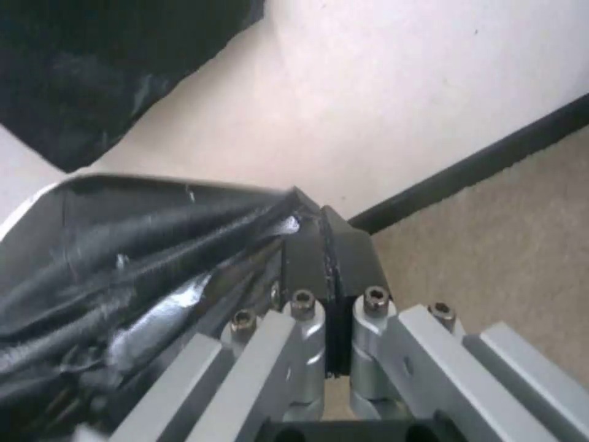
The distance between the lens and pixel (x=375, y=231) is 61.7 cm.
